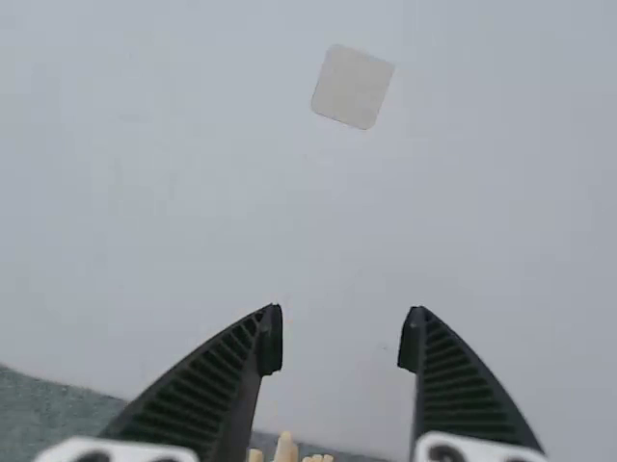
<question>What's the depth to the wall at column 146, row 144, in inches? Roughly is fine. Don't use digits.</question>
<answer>Fifteen inches</answer>
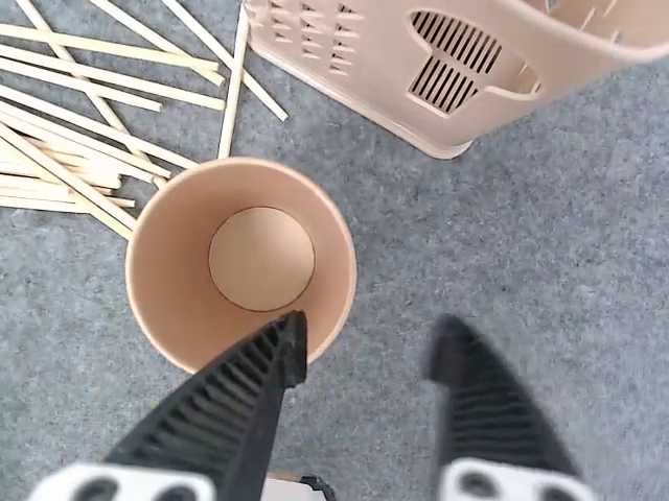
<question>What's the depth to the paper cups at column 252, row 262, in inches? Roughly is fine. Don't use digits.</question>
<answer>Ten inches</answer>
